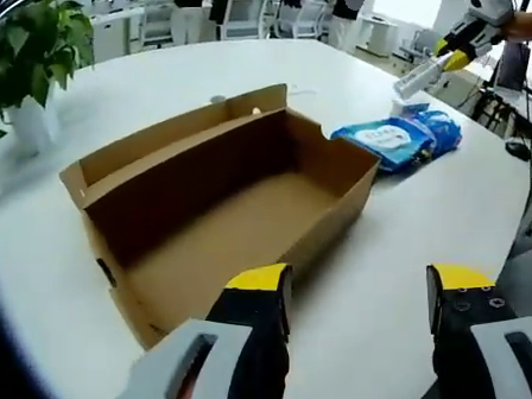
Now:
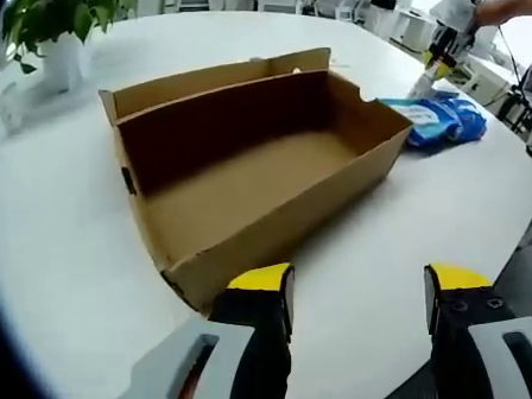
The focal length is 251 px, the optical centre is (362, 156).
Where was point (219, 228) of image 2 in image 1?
[201, 295]
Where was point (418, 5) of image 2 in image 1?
[380, 9]
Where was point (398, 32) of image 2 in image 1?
[363, 39]
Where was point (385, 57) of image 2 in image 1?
[350, 74]
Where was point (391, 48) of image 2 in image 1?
[356, 61]
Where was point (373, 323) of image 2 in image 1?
[366, 367]
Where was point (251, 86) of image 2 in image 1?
[206, 143]
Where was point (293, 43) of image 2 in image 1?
[256, 70]
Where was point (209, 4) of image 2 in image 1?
[172, 35]
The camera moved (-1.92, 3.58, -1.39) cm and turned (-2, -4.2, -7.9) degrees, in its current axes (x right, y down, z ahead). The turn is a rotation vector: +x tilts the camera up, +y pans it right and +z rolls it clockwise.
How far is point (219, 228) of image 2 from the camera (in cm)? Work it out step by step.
Match in image 1: (201, 295)
Lens distortion: too large to triangulate
Depth by eye: about 20.5 cm
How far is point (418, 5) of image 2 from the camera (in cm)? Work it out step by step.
Match in image 1: (380, 9)
Lens distortion: too large to triangulate
Depth by eye: about 495.6 cm
